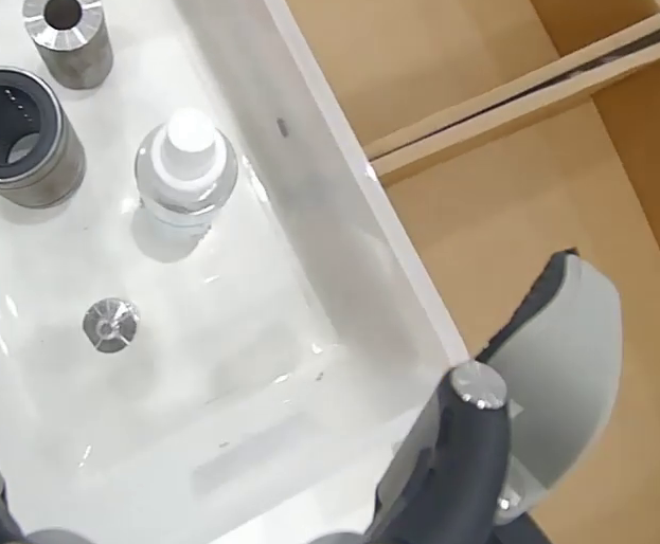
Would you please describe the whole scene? A white bin on the left holds a clear bottle with a white cap, two hollow metal cylinders and a small shiny metal piece. To the right are open brown compartments that look like cardboard and appear empty. Parts of a dark and grey gripper reach in from the bottom of the view.
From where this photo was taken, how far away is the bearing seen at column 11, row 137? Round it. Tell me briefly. About 23 centimetres from the camera.
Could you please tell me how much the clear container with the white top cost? I'm sorry, but the photo doesn't show what it cost, so I can't tell.
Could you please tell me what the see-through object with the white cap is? It is a clear bottle with a white cap.
